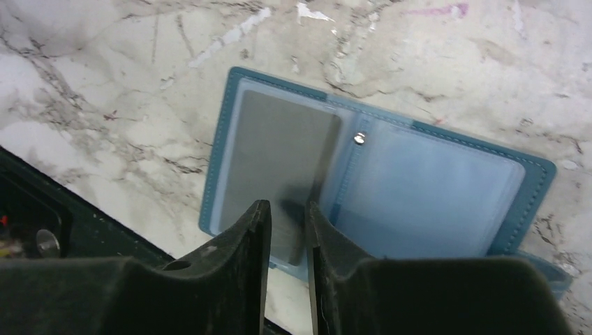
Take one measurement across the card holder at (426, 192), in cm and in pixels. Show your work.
Actual size ≈ 16.3 cm
Opposite edges: (211, 155), (518, 246)
Apparent size = √((518 − 211)² + (246 − 155)²) = 320 px
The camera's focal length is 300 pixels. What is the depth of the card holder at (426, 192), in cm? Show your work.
Distance = focal length × actual size / apparent size = 300 × 16.3 / 320 = 15.3 cm
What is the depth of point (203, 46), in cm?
17.3
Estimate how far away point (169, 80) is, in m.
0.186
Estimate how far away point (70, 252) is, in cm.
25.9
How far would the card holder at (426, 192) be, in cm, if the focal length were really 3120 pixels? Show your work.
Distance = focal length × actual size / apparent size = 3120 × 16.3 / 320 = 158.9 cm
